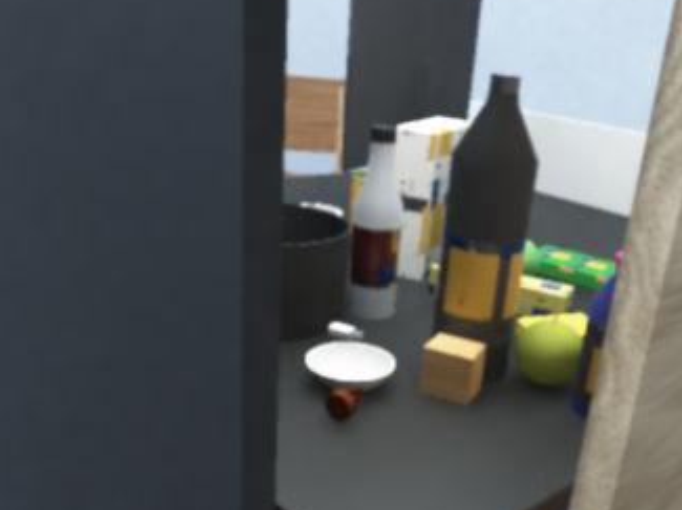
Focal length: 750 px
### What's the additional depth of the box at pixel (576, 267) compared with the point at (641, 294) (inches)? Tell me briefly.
By about 33.5 in.

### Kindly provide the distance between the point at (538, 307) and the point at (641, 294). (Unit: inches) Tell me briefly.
Just about 27.6 in.

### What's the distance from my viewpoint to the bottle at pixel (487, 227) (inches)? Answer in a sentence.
That's 28.9 in.

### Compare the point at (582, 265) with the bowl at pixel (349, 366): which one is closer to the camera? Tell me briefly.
The bowl at pixel (349, 366), it seems.

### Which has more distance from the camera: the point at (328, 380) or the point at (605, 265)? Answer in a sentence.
The point at (605, 265) lies farther out.

